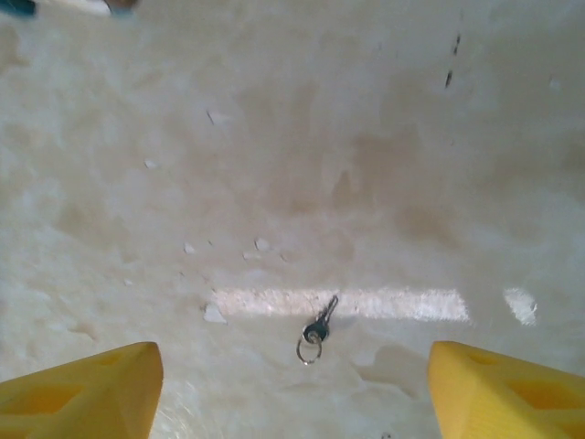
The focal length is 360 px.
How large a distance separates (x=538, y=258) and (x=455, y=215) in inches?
1.57

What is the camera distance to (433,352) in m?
0.09

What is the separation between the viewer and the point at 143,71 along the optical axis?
200mm

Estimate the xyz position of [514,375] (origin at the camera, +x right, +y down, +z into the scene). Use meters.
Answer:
(0.044, 0.030, 0.071)

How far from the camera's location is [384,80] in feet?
0.54

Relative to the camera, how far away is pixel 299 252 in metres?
0.19

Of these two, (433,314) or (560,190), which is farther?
(433,314)

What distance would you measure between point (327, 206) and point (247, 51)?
88 millimetres

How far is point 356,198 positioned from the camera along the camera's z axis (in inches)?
7.01

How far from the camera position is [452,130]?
159 mm

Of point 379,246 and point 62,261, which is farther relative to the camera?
point 62,261

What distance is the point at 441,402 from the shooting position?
0.09 m

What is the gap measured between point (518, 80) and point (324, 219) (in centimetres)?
10.3

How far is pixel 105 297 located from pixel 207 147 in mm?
131

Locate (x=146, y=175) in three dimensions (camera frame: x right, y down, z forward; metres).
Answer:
(-0.087, -0.029, 0.213)

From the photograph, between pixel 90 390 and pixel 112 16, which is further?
pixel 112 16

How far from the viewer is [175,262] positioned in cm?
21.9
